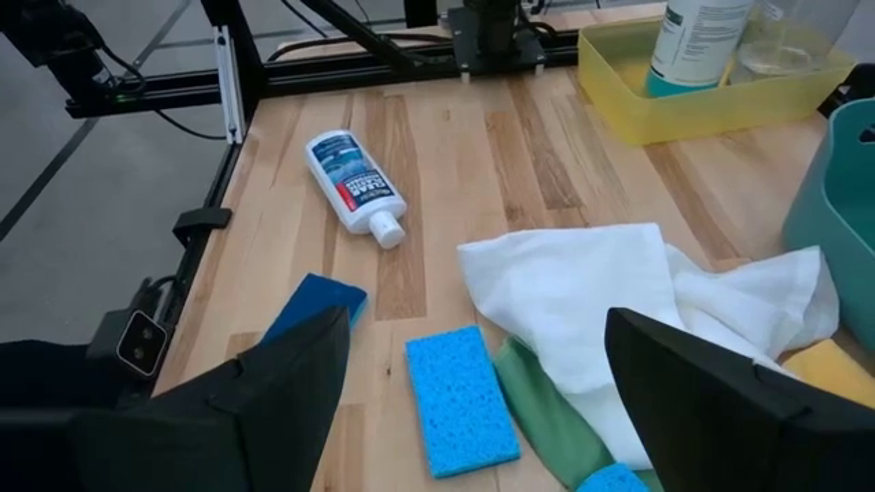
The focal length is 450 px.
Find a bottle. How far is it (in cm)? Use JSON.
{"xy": [357, 186], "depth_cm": 46.3}
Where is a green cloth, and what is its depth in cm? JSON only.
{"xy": [566, 443], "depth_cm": 31.3}
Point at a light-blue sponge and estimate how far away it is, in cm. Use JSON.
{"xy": [469, 435], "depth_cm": 31.0}
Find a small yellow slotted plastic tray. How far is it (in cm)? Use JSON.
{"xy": [779, 100], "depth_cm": 50.4}
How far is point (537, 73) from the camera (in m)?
0.647
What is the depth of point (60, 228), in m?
1.715
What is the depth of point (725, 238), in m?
0.425
